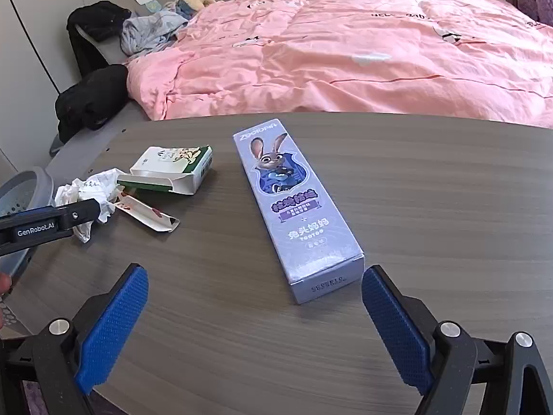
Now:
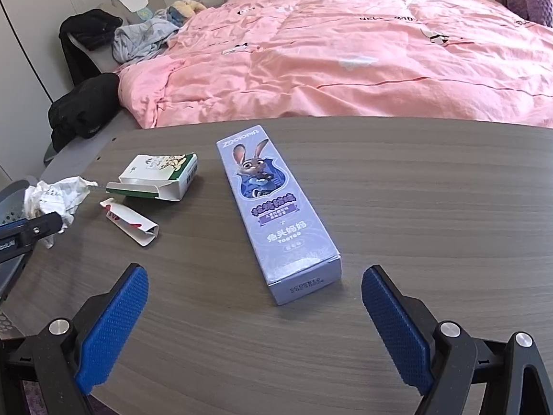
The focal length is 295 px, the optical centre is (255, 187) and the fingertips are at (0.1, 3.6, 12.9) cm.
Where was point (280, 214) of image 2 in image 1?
[302, 210]
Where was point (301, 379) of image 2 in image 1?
[320, 380]
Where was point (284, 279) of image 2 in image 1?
[306, 278]
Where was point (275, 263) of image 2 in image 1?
[297, 261]
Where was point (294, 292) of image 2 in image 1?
[315, 291]
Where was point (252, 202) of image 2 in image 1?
[272, 198]
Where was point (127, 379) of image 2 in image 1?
[135, 378]
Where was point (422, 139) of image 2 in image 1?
[438, 138]
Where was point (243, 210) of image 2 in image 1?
[262, 205]
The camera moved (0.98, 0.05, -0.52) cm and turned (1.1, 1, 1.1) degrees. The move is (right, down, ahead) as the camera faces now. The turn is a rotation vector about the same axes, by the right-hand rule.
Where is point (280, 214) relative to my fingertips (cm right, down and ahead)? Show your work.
Same point in image 1: (302, 210)
Lens distortion: small
Without the rotation = (302, 210) rotated by (-1.1, -1, -1.1) degrees = (297, 215)
Disparity in x = 297 − 280 = 17 px
Pixels from centre = 297 − 255 = 42 px
Depth = (focal length × move right − pixels from centre × move ahead) ÷ disparity = (295 × 0.98 − 42 × (-0.52)) ÷ 17 = (289.1 − (-21.84)) ÷ 17 = 310.94 ÷ 17 = 18.3 cm
Right of the camera = (x − centre x) × depth ÷ focal length = (280 − 255) × 18.3 ÷ 295 = 1.6 cm
Down from the camera = (y − centre y) × depth ÷ focal length = (214 − 187) × 18.3 ÷ 295 = 1.7 cm
Offset = (right, down, depth) − fingertips = (1.6, 1.7, 18.3) − (0.1, 3.6, 12.9) = (1.5, -1.9, 5.4) cm
Between the fingers? no
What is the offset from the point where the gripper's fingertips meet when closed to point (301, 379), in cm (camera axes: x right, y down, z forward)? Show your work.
Same point in image 1: (320, 380)
Lens distortion: too large to triangulate
Depth by eye ≈ 13.6 cm
Right of the camera ≈ 2.5 cm
Down from the camera ≈ 10.6 cm
Offset = (right, down, depth) − fingertips = (2.5, 10.6, 13.6) − (0.1, 3.6, 12.9) = (2.4, 7.0, 0.7) cm
Between the fingers? no
